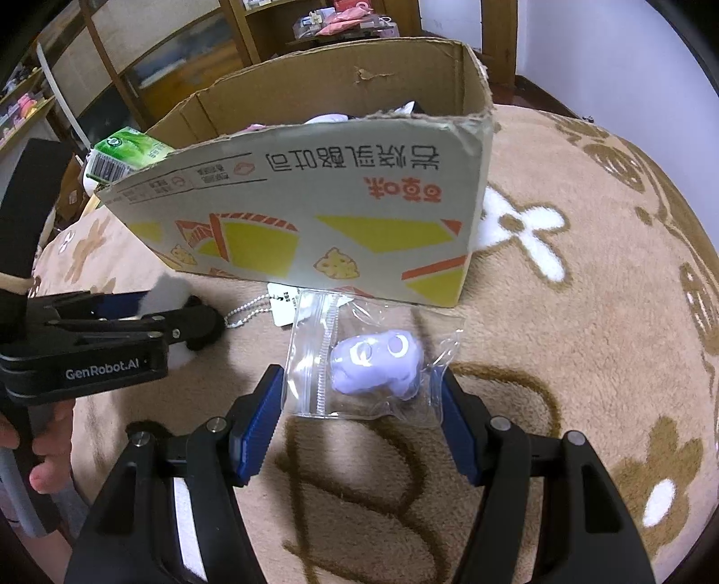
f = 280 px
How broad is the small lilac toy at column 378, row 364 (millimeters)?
Around 27 millimeters

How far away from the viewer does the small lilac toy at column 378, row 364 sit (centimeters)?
Around 12.3 centimeters

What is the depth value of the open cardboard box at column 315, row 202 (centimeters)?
Around 9.8 centimeters

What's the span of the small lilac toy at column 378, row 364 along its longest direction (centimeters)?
Around 4.5 centimeters

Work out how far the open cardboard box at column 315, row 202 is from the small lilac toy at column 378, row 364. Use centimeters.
Around 7.4 centimeters

